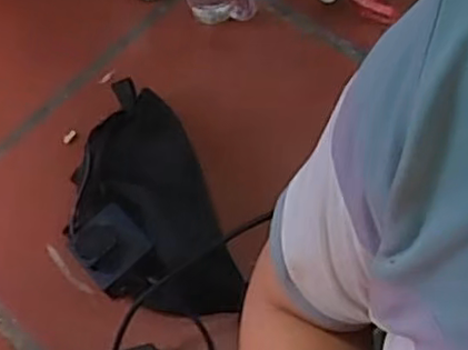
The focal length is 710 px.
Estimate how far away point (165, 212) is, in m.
0.757
